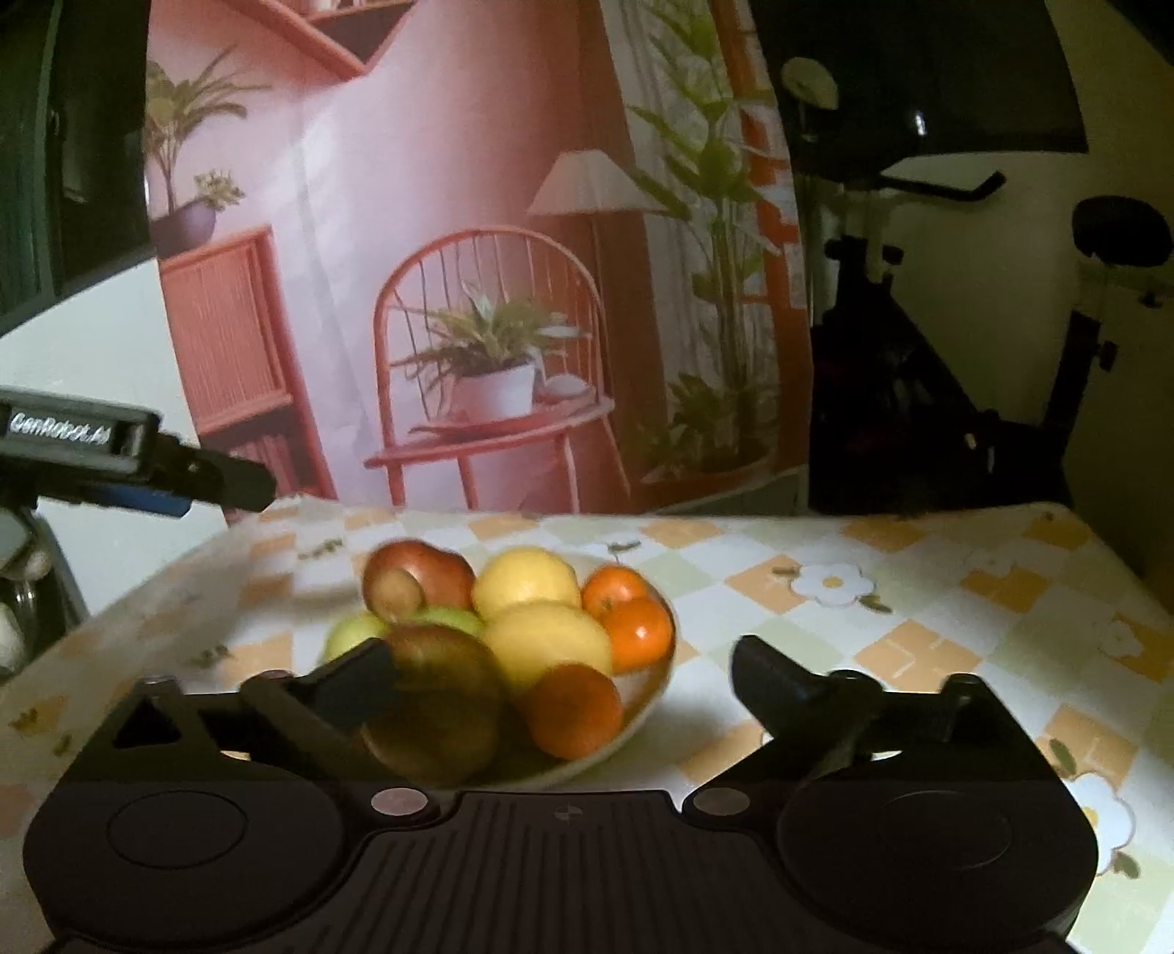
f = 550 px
1. the depth at the dark red-green apple?
182mm.
2. What would you say the width of the orange is?
39mm.
3. Using depth, how far is the dark red-green apple seen at column 439, row 712 from the exercise bike seen at column 954, row 382?
1135mm.
4. Need the farther of the orange and the exercise bike from the camera.
The exercise bike.
